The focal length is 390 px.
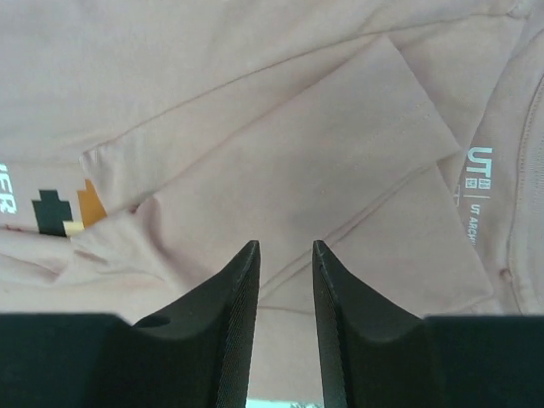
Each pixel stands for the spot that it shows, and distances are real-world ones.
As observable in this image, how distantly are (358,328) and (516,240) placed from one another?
6.04 inches

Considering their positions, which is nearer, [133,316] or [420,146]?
[420,146]

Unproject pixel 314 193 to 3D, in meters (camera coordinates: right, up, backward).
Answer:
(0.022, 0.006, -0.204)

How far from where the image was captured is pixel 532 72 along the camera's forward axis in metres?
0.161

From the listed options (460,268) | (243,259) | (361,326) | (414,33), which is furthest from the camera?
(460,268)

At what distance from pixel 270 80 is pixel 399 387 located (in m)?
0.173

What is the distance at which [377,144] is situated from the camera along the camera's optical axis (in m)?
0.185

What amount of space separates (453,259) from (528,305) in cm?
4.6

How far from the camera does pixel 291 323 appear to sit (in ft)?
0.755

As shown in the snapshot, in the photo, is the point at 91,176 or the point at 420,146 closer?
the point at 420,146

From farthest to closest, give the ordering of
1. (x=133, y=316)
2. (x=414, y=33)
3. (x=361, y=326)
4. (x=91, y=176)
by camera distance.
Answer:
(x=133, y=316)
(x=91, y=176)
(x=414, y=33)
(x=361, y=326)

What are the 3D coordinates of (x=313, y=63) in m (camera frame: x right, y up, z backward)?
(0.020, 0.068, -0.186)

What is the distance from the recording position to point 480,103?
6.60 inches

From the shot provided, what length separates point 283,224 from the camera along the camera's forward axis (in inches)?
8.38

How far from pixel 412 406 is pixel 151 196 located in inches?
7.91

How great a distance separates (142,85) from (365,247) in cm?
14.8

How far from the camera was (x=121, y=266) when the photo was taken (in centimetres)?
22.9

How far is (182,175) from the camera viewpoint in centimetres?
21.3

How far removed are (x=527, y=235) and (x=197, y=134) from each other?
0.567 feet

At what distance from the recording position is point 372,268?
0.683ft

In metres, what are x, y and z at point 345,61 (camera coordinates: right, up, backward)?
(0.034, 0.067, -0.180)

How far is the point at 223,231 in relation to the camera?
0.724 feet

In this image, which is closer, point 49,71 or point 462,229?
point 462,229
